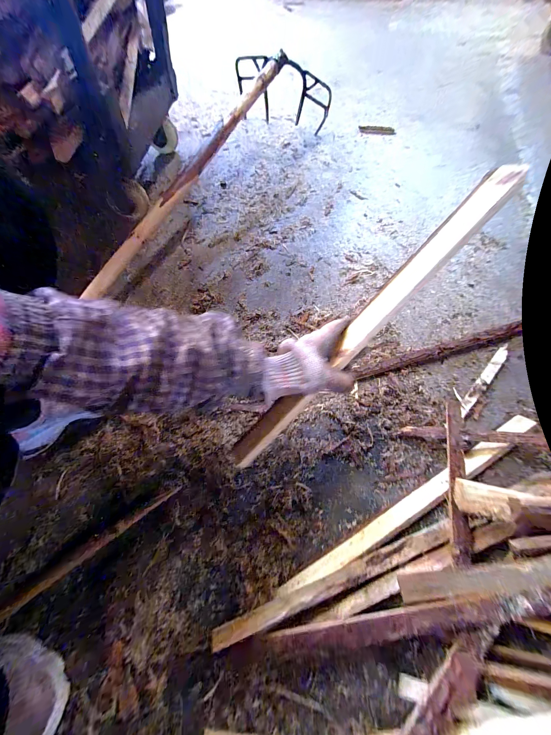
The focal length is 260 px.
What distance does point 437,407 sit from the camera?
0.439m

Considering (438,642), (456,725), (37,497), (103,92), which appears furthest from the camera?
(103,92)

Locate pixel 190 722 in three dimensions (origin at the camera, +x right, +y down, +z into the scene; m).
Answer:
(-0.090, 0.377, 0.274)

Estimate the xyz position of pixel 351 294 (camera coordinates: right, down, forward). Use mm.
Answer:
(161, -154, 545)

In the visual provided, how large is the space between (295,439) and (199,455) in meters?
0.153

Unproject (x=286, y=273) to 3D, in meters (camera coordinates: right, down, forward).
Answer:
(0.024, -0.210, 0.578)

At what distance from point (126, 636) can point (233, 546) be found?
150 millimetres

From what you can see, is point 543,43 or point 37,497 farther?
point 543,43

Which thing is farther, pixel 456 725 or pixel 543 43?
pixel 543 43

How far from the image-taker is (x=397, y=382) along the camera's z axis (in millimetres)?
459

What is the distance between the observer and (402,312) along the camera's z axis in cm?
52.7

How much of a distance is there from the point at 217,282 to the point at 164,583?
1.724 ft

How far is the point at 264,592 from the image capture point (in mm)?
318

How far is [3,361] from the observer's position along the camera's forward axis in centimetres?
16.4

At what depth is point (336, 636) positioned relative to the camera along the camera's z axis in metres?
0.276

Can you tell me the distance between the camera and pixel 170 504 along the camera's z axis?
1.229 ft

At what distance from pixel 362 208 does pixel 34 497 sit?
2.937 ft

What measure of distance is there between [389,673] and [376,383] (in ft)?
1.181

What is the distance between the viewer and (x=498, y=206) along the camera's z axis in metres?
0.305

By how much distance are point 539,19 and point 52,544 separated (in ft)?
8.739

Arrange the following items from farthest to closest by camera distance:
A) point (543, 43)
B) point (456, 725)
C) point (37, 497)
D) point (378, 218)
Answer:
point (543, 43), point (378, 218), point (37, 497), point (456, 725)

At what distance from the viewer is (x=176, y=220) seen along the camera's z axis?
662mm

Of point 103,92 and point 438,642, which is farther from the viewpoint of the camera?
point 103,92
